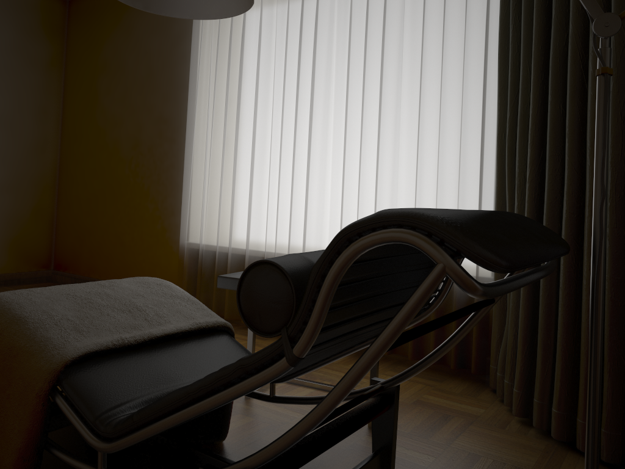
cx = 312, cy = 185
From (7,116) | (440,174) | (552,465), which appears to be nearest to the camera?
(552,465)

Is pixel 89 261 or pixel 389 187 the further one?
pixel 89 261

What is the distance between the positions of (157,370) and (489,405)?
1454 millimetres

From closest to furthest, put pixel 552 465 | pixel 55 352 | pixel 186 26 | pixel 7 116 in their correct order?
pixel 55 352
pixel 552 465
pixel 186 26
pixel 7 116

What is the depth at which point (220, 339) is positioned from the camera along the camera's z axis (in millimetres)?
1616

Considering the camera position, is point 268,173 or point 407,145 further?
point 268,173

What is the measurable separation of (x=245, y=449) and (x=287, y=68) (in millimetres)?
2137

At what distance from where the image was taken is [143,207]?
4.03m

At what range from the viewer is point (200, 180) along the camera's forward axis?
3.60 meters

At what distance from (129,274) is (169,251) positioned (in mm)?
480

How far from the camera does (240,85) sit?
3393 millimetres

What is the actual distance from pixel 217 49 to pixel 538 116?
2173mm

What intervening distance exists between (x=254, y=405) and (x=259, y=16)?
2.30 meters

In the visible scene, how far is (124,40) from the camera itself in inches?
168

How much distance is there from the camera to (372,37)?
290 cm

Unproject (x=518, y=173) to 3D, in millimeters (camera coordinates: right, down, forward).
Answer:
(829, -52, 2170)

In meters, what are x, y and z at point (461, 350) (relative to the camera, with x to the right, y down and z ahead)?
(0.70, 0.77, 2.54)

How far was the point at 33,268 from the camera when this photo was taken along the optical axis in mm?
4554

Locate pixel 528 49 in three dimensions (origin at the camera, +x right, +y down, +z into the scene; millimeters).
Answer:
(870, -549, 2173)

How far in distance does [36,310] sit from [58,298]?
9cm

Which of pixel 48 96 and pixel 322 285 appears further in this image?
pixel 48 96

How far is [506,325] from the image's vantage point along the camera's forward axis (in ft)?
7.40

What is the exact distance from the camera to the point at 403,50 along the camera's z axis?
279cm
